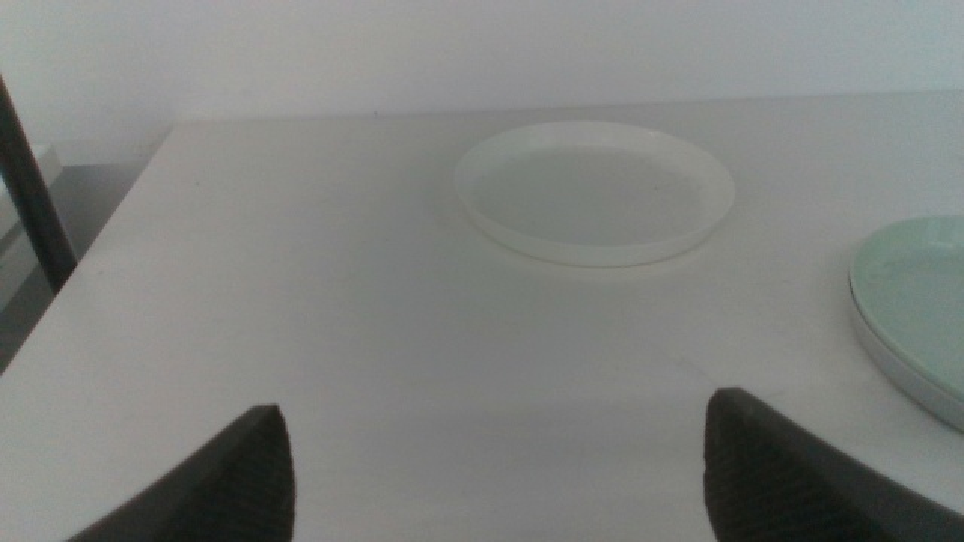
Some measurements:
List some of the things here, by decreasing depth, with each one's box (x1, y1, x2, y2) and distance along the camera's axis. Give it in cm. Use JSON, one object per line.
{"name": "white round tray", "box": [455, 122, 735, 266], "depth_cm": 47.8}
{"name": "light green plate", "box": [851, 215, 964, 411], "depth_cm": 39.1}

